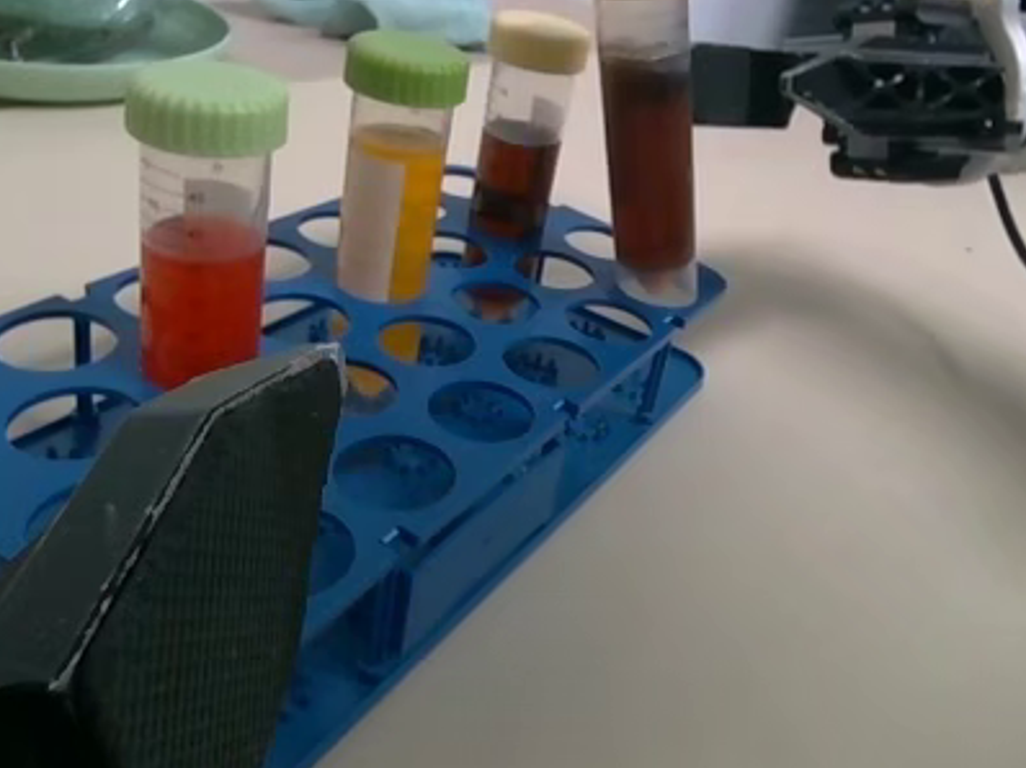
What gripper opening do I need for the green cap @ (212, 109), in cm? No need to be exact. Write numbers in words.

three centimetres

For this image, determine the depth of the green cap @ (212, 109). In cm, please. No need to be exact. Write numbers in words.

twenty-two centimetres

